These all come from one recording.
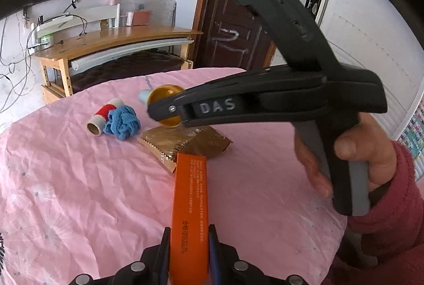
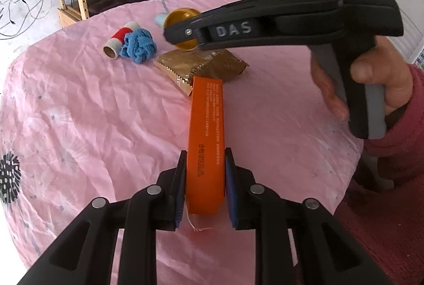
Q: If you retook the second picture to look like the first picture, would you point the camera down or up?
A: up
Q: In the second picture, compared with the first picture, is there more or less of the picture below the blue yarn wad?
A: more
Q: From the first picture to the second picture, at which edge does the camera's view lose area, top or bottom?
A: top
